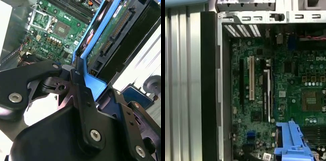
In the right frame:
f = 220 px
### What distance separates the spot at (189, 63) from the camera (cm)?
48.2 centimetres

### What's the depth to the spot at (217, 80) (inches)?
11.8 inches

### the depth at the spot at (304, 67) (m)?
0.427 metres

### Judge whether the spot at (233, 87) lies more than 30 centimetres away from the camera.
yes

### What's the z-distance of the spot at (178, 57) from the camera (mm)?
486 millimetres

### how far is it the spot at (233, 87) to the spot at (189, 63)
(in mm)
110 millimetres

